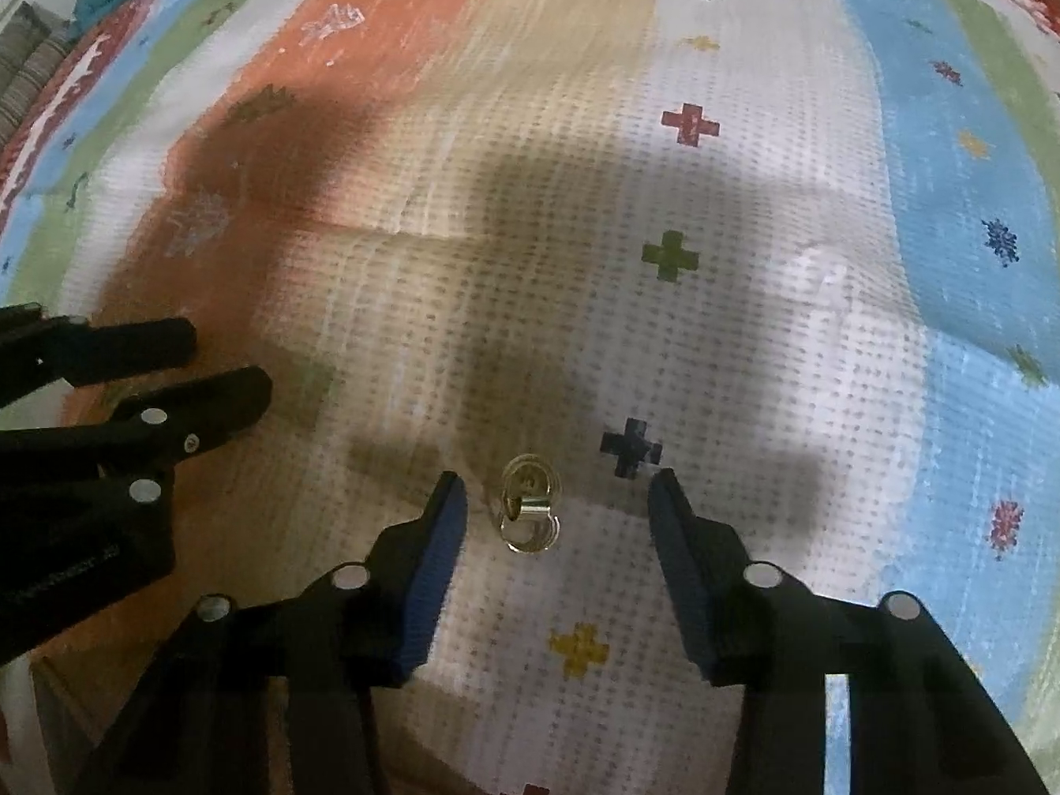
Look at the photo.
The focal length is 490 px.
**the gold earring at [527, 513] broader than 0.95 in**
nope

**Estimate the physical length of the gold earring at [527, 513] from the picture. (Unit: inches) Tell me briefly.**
Best guess, 1.1 in.

